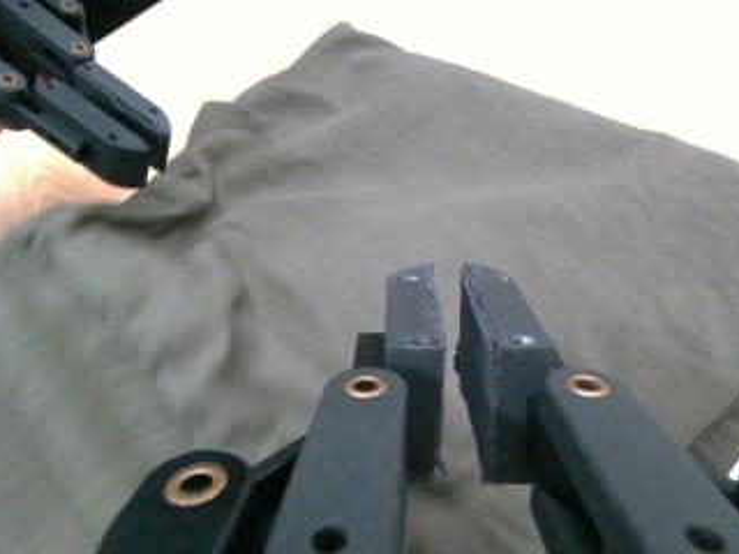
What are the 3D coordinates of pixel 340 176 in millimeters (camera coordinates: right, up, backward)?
(-14, 50, -252)

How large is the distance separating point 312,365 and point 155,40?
355mm

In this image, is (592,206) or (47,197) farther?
(47,197)

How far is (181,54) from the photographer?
1.289ft

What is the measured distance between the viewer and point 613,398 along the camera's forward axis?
0.215 ft

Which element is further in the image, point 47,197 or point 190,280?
point 47,197

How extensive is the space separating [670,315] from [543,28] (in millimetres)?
184

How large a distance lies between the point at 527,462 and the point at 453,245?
139mm

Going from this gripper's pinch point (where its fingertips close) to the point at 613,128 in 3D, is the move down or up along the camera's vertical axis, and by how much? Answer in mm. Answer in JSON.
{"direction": "up", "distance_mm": 71}

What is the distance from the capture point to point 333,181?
253 mm

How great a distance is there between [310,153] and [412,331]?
195mm

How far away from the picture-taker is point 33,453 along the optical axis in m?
0.21

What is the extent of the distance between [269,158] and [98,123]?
9.6 centimetres

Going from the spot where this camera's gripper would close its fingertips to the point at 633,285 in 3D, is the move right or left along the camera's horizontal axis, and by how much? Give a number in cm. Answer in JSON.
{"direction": "right", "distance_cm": 7.9}

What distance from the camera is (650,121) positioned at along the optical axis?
0.21 meters

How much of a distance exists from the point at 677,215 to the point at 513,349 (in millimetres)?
149

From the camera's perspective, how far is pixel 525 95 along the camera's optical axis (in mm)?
237

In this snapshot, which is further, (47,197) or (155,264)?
(47,197)

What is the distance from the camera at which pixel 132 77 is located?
401mm

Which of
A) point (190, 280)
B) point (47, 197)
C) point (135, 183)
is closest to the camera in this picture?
point (135, 183)

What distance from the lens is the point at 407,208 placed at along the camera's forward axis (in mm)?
228

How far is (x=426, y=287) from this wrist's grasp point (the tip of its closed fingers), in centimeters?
1.6

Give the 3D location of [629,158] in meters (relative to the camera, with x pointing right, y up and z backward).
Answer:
(0.109, 0.050, -0.202)

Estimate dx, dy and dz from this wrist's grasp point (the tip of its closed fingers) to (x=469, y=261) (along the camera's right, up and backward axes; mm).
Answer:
(24, 13, -91)

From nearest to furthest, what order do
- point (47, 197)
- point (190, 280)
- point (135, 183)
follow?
point (135, 183) → point (190, 280) → point (47, 197)

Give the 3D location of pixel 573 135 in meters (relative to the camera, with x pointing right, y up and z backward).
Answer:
(0.091, 0.063, -0.217)

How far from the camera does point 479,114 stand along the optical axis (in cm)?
24.2
